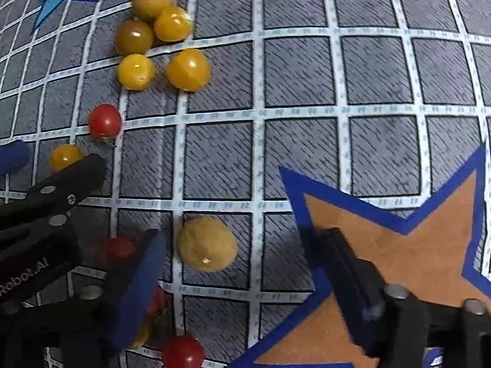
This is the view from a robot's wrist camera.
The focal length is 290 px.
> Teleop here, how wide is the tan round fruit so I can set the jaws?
It's about 2.6 cm across.
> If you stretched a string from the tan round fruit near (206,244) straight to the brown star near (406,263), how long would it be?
Looks like 9.0 cm.
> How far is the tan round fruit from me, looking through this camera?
The camera is 11.4 cm from the tan round fruit.
